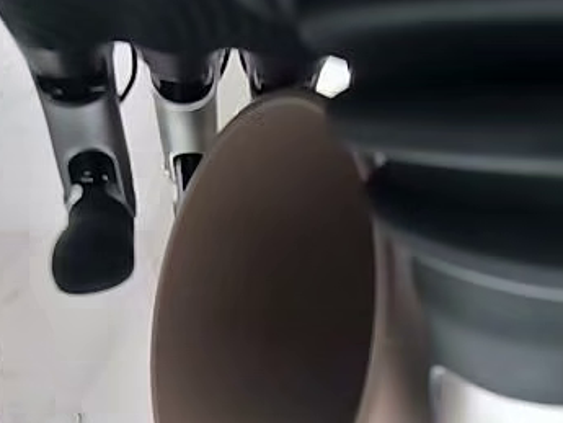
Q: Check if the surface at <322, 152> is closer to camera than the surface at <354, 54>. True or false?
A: false
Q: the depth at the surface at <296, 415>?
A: 145 millimeters
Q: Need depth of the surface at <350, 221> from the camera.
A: 145 millimeters
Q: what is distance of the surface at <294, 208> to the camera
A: 150 millimeters
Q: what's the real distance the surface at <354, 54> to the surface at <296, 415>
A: 111 millimeters
